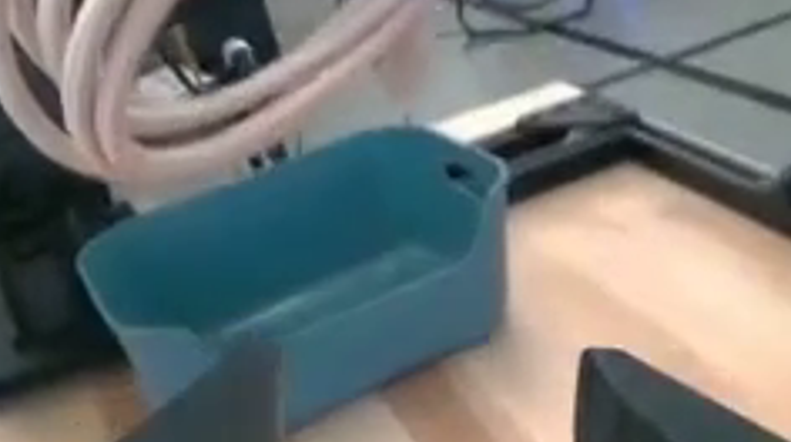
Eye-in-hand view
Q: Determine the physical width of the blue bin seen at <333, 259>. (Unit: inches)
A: roughly 7.2 inches
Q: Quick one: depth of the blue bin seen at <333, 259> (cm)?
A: About 62.7 centimetres.
